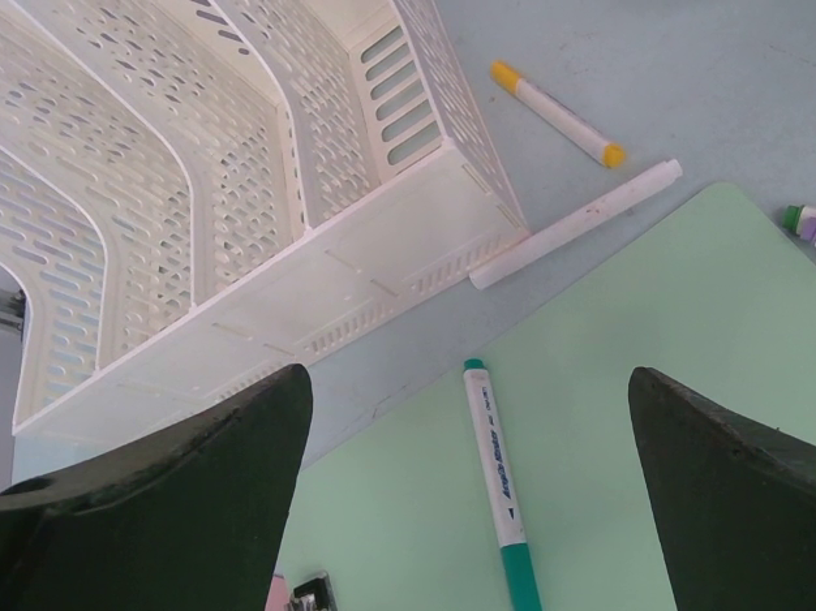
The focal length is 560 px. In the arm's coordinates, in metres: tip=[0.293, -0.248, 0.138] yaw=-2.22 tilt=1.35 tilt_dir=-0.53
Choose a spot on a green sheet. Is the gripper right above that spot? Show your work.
Green sheet: pixel (709, 305)
Going straight down, the gripper lands at: (600, 459)
Gap right in the picture ≈ 0.057 m
Gap up in the picture ≈ 0.062 m
Picture right, in the arm's axes = (cos(yaw), sin(yaw)) = (cos(-2.22), sin(-2.22)) = (-0.605, -0.797)
Picture up, in the arm's axes = (-sin(yaw), cos(yaw)) = (0.797, -0.605)
Move = gap right × picture right + gap up × picture up = 0.057 × (-0.605, -0.797) + 0.062 × (0.797, -0.605) = (0.015, -0.083) m
Goal = tip + move = (0.293, -0.248) + (0.015, -0.083) = (0.308, -0.331) m
Distance to move = √(0.015² + (-0.083)²) = 0.084 m
Lined up (within 0.02 m)? 0.084 ≥ 0.02, so no
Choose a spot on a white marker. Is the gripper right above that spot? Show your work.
White marker: pixel (658, 176)
Going straight down, the gripper lands at: (600, 459)
Gap right in the picture ≈ 0.047 m
Gap up in the picture ≈ 0.132 m
Picture right, in the arm's axes = (cos(yaw), sin(yaw)) = (cos(-2.22), sin(-2.22)) = (-0.605, -0.797)
Picture up, in the arm's axes = (-sin(yaw), cos(yaw)) = (0.797, -0.605)
Move = gap right × picture right + gap up × picture up = 0.047 × (-0.605, -0.797) + 0.132 × (0.797, -0.605) = (0.077, -0.117) m
Goal = tip + move = (0.293, -0.248) + (0.077, -0.117) = (0.370, -0.365) m
Distance to move = √(0.077² + (-0.117)²) = 0.140 m
Lined up (within 0.02 m)? 0.140 ≥ 0.02, so no
